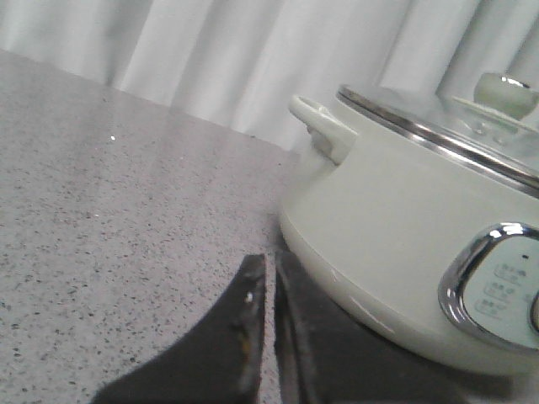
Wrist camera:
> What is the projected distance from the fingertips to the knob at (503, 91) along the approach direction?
0.215 m
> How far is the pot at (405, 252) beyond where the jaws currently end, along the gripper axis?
0.126 m
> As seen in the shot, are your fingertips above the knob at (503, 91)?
no
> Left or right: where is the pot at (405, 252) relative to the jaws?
right
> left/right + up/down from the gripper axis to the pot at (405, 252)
right 0.085 m, down 0.056 m
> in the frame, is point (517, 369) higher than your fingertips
no
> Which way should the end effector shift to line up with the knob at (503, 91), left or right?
right
